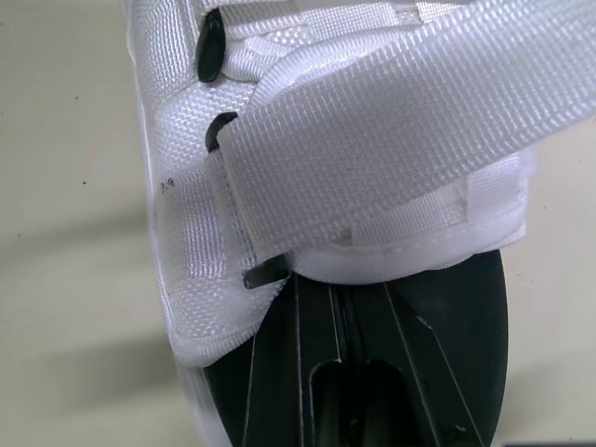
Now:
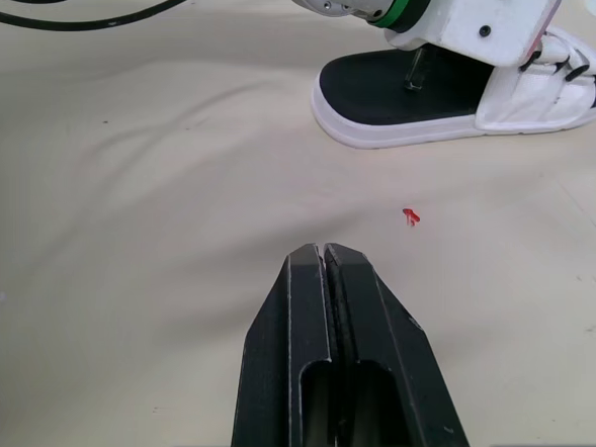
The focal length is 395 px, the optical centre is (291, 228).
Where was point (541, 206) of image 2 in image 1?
out of view
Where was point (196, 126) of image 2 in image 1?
out of view
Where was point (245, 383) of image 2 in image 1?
on the gripper
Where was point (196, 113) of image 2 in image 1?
out of view
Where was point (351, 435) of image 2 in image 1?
on the gripper
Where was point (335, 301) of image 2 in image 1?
on the gripper
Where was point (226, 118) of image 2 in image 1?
out of view
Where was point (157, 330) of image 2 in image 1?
out of view
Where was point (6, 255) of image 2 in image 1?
out of view
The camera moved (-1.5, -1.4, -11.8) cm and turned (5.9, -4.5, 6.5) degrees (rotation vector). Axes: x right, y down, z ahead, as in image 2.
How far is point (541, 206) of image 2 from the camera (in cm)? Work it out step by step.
In image 1: out of view, so can't triangulate
Estimated depth ≈ 25.5 cm
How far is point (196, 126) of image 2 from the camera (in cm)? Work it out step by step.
In image 1: out of view, so can't triangulate
Estimated depth ≈ 25.4 cm
